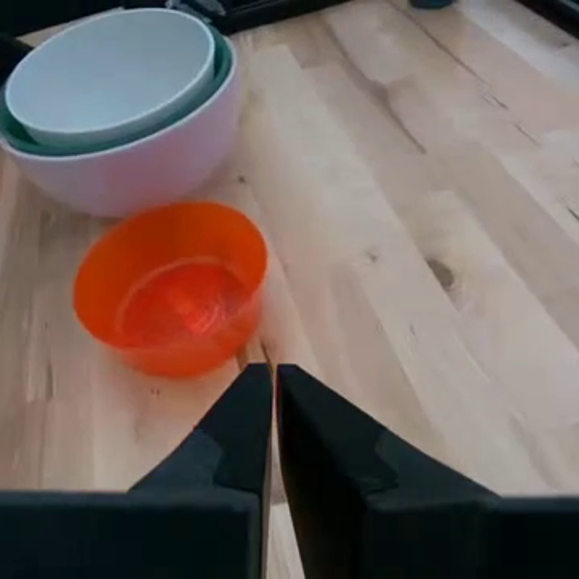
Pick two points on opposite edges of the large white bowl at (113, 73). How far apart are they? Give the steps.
Physical size ≈ 14.9 cm
Edges: (7, 105), (214, 46)
Size in pixels = √((214 − 7)² + (105 − 46)²) = 215 px
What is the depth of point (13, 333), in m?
0.36
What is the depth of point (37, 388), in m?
0.33
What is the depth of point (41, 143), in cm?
34.0
